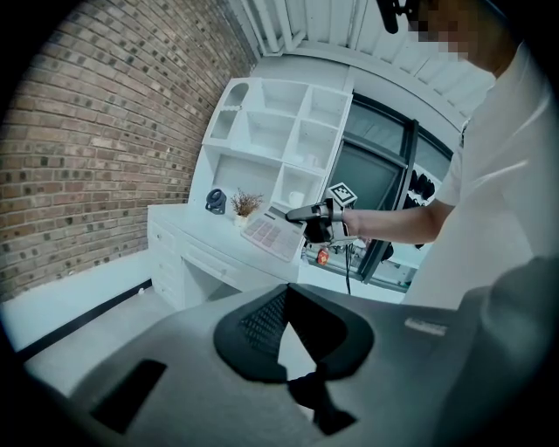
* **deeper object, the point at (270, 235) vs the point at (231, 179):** The point at (231, 179)
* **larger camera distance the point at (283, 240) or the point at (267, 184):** The point at (267, 184)
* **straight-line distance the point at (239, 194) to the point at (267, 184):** 0.275 m
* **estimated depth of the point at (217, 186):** 1.182 m
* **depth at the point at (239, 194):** 1.148 m
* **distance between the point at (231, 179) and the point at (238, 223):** 0.521 m
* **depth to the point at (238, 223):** 0.873 m
